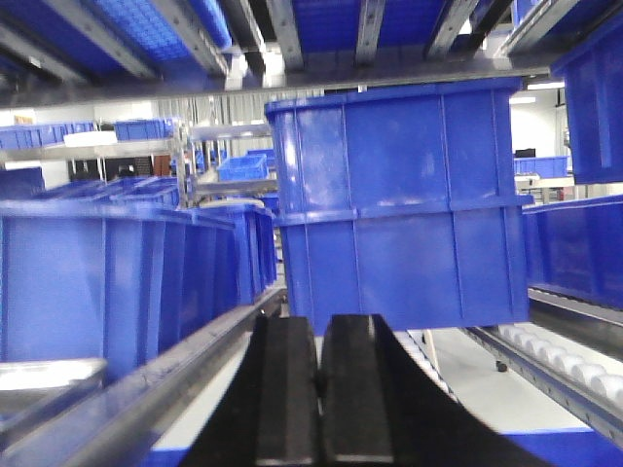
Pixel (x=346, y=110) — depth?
Looks like 643 mm.

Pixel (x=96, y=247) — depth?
Looks like 460 mm.

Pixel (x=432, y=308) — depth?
Looks like 658 mm.

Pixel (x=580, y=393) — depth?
Looks like 488 mm.

